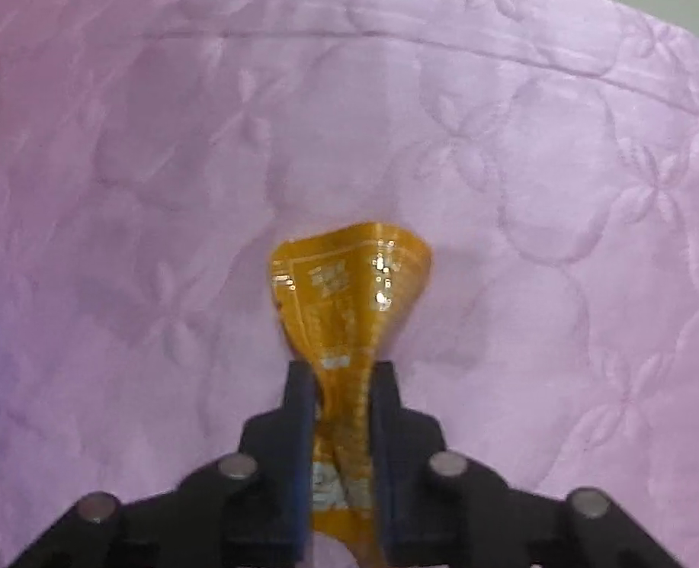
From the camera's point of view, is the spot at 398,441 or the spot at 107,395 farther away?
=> The spot at 107,395.
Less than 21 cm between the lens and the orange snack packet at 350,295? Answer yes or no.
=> Yes.
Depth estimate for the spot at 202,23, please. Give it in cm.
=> 13.4 cm.
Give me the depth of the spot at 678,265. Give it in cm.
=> 11.3 cm.
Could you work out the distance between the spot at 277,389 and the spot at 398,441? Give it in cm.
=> 3.7 cm.
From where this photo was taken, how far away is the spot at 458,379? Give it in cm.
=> 11.1 cm.
